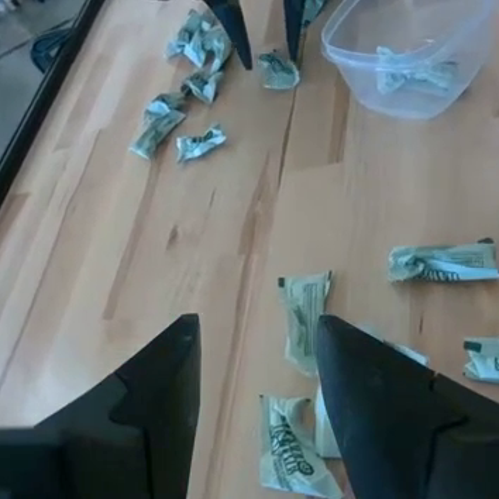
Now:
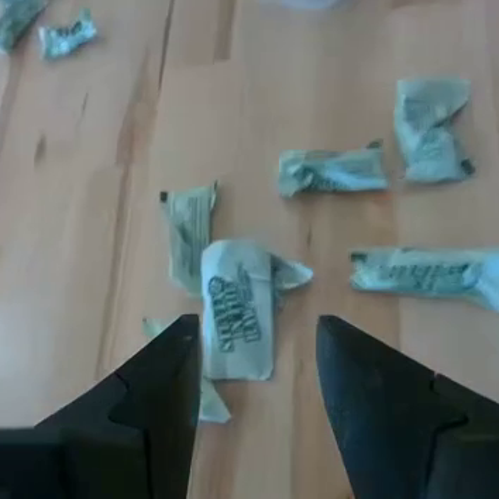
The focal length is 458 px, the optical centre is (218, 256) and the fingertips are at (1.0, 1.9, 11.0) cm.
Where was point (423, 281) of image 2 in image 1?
out of view
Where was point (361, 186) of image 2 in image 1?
[473, 277]
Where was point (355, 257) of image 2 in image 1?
[469, 346]
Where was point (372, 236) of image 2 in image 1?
[486, 327]
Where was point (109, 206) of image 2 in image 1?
[231, 290]
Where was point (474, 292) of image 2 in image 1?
out of view
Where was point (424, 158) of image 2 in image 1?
out of view
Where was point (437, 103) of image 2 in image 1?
out of view
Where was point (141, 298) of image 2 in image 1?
[258, 376]
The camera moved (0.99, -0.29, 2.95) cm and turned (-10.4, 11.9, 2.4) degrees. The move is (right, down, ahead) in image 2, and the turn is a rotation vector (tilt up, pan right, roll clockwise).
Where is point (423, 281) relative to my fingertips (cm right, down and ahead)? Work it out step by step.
In image 1: out of view, so can't triangulate
Estimated depth ≈ 18.6 cm
Right of the camera = (x − centre x) × depth / focal length = (423 − 218) × 18.6 / 458 = 8.3 cm
Down from the camera = (y − centre y) × depth / focal length = (281 − 256) × 18.6 / 458 = 1.0 cm
From the fingertips = (right, down, depth) − fingertips = (8.3, 1.0, 18.6) − (1.0, 1.9, 11.0) = (7.3, -0.9, 7.6) cm
If I closed now, would that point be between the fingertips? no
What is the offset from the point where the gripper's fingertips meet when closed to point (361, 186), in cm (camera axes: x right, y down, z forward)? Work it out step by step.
In image 1: (473, 277)
Lens distortion: small
Without the rotation = (473, 277) rotated by (10.4, -11.9, -2.4) degrees = (360, 187)
Parallax in x = 360 − 361 = -1 px, too small to triangulate
Estimated depth ≈ 21.6 cm
Right of the camera = (x − centre x) × depth / focal length = (361 − 218) × 21.6 / 458 = 6.7 cm
Down from the camera = (y − centre y) × depth / focal length = (186 − 256) × 21.6 / 458 = -3.3 cm
From the fingertips = (right, down, depth) − fingertips = (6.7, -3.3, 21.6) − (1.0, 1.9, 11.0) = (5.7, -5.2, 10.6) cm
If I closed now, would that point be between the fingertips? no
